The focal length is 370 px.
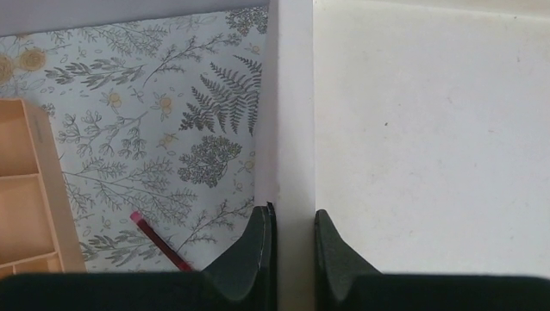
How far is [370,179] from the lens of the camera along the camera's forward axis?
175mm

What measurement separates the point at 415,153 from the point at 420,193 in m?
0.020

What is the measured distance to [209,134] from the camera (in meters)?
0.435

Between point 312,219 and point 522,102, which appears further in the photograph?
point 522,102

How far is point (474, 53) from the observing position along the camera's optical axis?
0.198m

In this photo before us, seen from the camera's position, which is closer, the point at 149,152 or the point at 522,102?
the point at 522,102

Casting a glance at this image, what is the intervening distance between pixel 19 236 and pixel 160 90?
0.680ft

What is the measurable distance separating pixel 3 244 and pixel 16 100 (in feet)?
0.474

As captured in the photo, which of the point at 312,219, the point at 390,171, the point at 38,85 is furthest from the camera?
the point at 38,85

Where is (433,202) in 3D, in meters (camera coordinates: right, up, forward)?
(0.078, -0.023, 0.176)

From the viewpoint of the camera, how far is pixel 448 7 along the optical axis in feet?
0.660

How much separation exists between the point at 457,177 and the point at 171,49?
0.375 m

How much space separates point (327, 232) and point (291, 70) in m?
0.067

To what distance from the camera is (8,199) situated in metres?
0.389

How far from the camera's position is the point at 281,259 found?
0.090 meters

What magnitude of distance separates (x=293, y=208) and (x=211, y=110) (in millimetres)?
327

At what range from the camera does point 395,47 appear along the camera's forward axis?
19.3 cm

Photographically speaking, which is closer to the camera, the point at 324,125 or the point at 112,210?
the point at 324,125

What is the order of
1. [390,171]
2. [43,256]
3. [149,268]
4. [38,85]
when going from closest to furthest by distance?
[390,171] → [43,256] → [149,268] → [38,85]

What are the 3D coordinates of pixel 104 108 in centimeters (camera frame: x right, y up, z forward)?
(-19.3, 5.3, 43.9)

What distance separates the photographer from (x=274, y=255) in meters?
0.093

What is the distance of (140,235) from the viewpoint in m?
0.410

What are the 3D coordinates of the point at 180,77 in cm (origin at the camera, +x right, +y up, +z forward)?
(-11.0, 9.1, 44.8)
